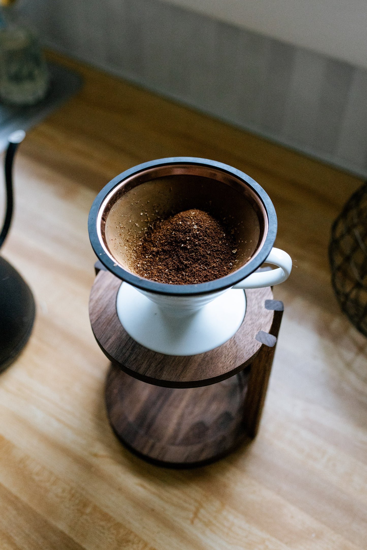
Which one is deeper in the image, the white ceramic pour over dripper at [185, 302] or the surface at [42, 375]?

the surface at [42, 375]

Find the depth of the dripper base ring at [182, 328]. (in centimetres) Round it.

52 cm

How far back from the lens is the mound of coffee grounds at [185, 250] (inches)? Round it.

19 in

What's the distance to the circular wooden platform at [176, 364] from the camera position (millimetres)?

504 mm

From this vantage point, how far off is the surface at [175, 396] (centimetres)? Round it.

63 cm

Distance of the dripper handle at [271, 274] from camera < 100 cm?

yes

